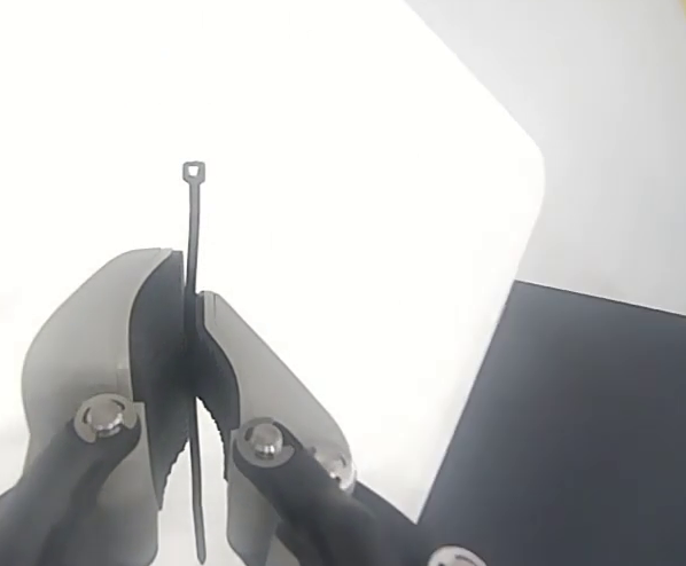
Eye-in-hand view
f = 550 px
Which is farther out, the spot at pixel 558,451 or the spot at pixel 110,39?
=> The spot at pixel 558,451.
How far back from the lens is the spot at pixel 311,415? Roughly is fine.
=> 100 millimeters.
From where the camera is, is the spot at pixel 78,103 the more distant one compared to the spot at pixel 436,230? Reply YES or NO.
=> NO.
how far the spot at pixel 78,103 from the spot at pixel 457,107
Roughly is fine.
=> 295 millimeters.
